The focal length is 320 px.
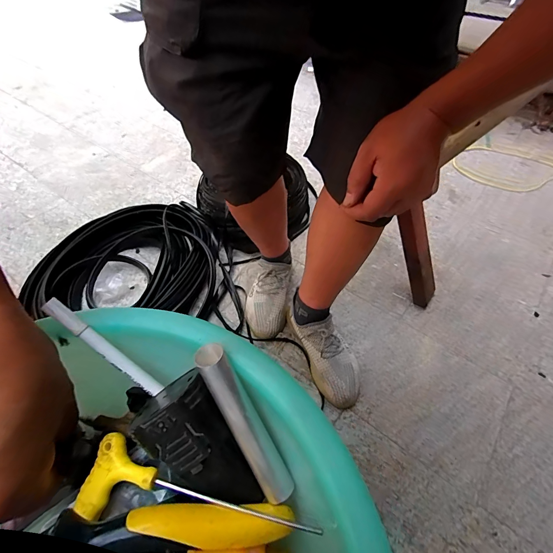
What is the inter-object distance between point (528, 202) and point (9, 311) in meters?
1.572

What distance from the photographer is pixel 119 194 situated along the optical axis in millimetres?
1239

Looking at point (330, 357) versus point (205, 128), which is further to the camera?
point (330, 357)

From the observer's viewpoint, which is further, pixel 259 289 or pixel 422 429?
pixel 259 289

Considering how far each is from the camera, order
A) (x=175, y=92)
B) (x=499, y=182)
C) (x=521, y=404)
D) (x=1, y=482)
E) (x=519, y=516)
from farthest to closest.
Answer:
(x=499, y=182) → (x=521, y=404) → (x=519, y=516) → (x=175, y=92) → (x=1, y=482)

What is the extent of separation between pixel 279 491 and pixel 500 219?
4.410ft

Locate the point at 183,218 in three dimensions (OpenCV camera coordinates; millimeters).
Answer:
(-304, -189, 1058)

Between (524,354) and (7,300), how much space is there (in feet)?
3.448

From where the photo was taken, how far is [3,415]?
153 millimetres

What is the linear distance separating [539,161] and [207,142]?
1645mm

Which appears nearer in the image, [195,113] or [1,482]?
[1,482]

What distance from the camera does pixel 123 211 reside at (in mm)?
1055

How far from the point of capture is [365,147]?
1.228 ft

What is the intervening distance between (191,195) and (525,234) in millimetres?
1214

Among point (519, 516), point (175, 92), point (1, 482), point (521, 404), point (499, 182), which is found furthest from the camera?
point (499, 182)

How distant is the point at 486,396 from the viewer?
2.503ft

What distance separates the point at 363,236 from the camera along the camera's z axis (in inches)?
22.12

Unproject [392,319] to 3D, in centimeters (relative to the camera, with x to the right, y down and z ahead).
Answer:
(32.4, 12.0, 90.2)

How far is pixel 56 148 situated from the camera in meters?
1.447

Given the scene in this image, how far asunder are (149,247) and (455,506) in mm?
1016

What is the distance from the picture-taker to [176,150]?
144.2cm

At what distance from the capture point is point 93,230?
39.57 inches

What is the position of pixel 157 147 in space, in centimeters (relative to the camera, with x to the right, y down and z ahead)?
(-53.2, -57.5, 144.8)
